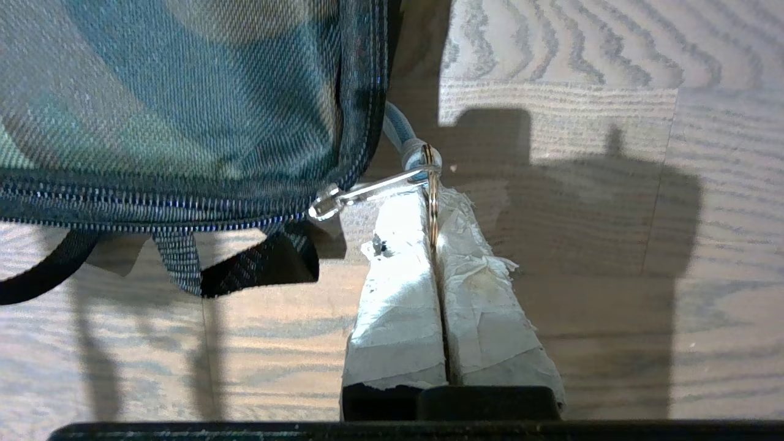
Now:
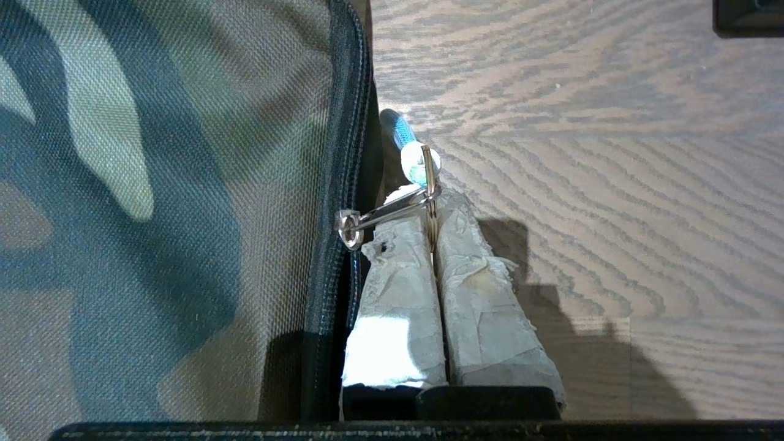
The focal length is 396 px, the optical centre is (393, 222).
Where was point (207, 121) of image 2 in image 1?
out of view
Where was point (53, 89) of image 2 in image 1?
out of view
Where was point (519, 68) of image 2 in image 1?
out of view
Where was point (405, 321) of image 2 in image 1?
moved
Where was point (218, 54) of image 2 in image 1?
out of view
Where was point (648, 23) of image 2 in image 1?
out of view
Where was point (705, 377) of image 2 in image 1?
[744, 158]
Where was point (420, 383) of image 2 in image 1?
on the gripper
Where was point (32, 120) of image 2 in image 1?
out of view
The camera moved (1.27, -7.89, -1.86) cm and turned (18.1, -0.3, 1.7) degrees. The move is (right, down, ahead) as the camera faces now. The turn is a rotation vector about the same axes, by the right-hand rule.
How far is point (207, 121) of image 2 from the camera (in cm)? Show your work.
In image 1: out of view, so can't triangulate
Depth by eye ≈ 11.7 cm
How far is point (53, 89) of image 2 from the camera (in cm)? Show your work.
In image 1: out of view, so can't triangulate
Depth by eye ≈ 12.3 cm
